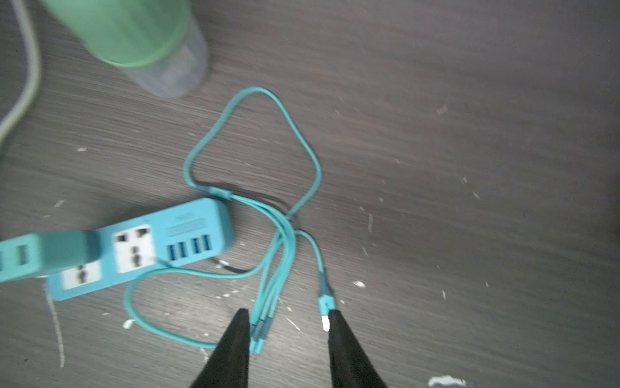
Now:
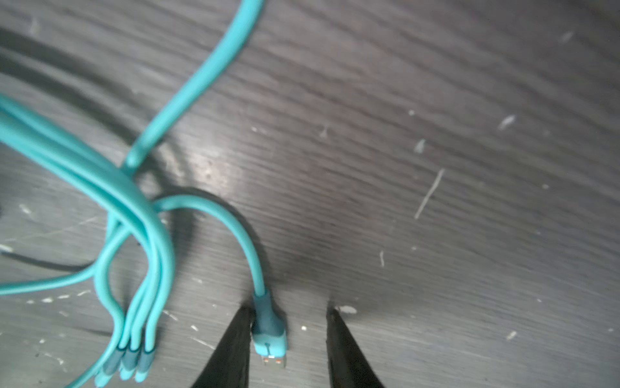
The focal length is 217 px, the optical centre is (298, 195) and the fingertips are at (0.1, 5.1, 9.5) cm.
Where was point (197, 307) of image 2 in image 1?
[293, 292]
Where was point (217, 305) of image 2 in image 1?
[302, 288]
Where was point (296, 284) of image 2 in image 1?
[335, 269]
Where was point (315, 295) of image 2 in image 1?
[344, 275]
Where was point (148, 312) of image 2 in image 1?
[275, 289]
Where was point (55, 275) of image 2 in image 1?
[239, 273]
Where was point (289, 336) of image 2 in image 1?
[336, 303]
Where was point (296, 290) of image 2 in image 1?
[335, 273]
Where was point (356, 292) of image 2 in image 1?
[360, 271]
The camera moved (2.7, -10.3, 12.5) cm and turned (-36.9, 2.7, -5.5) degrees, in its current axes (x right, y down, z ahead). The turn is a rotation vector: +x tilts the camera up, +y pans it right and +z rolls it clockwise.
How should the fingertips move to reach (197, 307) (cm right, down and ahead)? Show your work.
Same point in image 1: (293, 292)
Lens distortion: small
Corrected for the turn = (293, 292) rotated by (36.9, -2.7, 5.5) degrees = (281, 145)
Disparity in y = 145 − 307 = -162 px
Pixels from centre = 145 − 195 = -50 px
Depth = (focal length × move down − pixels from centre × move ahead) / disparity = (217 × (-10.3) − (-50) × 12.5) / (-162) = (-2235.1 − (-625)) / (-162) = -1610.1 / (-162) = 9.9 cm
Right of the camera ≈ -4.7 cm
Down from the camera ≈ 4.8 cm
Offset = (right, down, depth) − fingertips = (-4.7, 4.8, 9.9) − (0.1, 5.1, 9.5) = (-4.8, -0.3, 0.4) cm
Between the fingers? maybe
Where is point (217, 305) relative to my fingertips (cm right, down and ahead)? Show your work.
Same point in image 1: (302, 288)
Lens distortion: small
Corrected for the turn = (302, 288) rotated by (36.9, -2.7, 5.5) degrees = (290, 142)
Disparity in y = 142 − 305 = -163 px
Pixels from centre = 142 − 195 = -53 px
Depth = (focal length × move down − pixels from centre × move ahead) / disparity = (217 × (-10.3) − (-53) × 12.5) / (-163) = (-2235.1 − (-662.5)) / (-163) = -1572.6 / (-163) = 9.6 cm
Right of the camera ≈ -3.6 cm
Down from the camera ≈ 4.5 cm
Offset = (right, down, depth) − fingertips = (-3.6, 4.5, 9.6) − (0.1, 5.1, 9.5) = (-3.7, -0.6, 0.1) cm
Between the fingers? maybe
